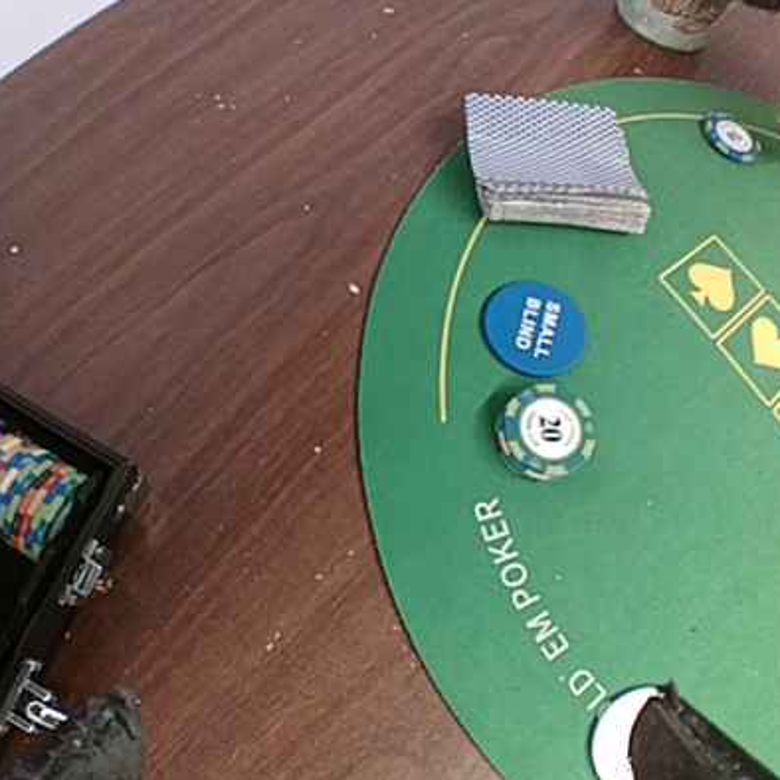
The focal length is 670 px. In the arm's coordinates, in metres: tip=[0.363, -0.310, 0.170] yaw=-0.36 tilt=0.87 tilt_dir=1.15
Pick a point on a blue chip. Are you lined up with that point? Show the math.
Blue chip: at (535, 327)
Spot straight below the gripper: (363, 707)
Gap right in the picture ≈ 0.076 m
Gap up in the picture ≈ 0.163 m
Picture right, in the arm's axes = (cos(yaw), sin(yaw)) = (cos(-0.36), sin(-0.36)) = (0.936, -0.352)
Picture up, in the arm's axes = (-sin(yaw), cos(yaw)) = (0.352, 0.936)
Move = gap right × picture right + gap up × picture up = 0.076 × (0.936, -0.352) + 0.163 × (0.352, 0.936) = (0.129, 0.126) m
New position = tip + move = (0.363, -0.310) + (0.129, 0.126) = (0.492, -0.184) m
Length of the move = √(0.129² + 0.126²) = 0.180 m
Lined up (within 0.02 m)? 0.180 ≥ 0.02, so no
